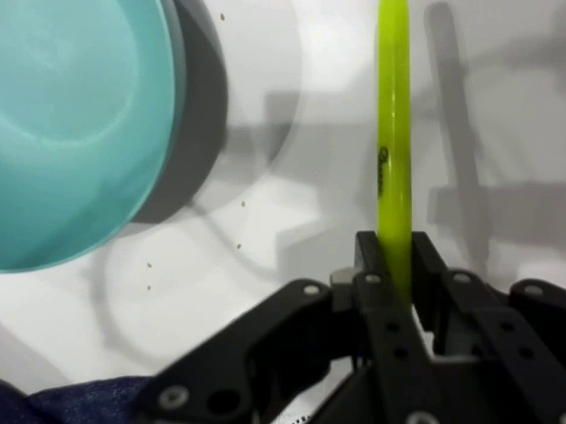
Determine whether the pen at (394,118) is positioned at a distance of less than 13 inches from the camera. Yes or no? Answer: yes
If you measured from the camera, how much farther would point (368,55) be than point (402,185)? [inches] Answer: 2.2 inches
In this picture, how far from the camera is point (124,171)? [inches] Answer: 8.2 inches
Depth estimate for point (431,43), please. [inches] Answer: 8.1 inches
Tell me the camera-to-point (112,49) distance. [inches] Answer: 8.5 inches
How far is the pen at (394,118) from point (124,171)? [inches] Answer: 5.0 inches
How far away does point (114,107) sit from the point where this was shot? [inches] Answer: 8.8 inches
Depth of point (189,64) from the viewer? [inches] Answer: 8.5 inches
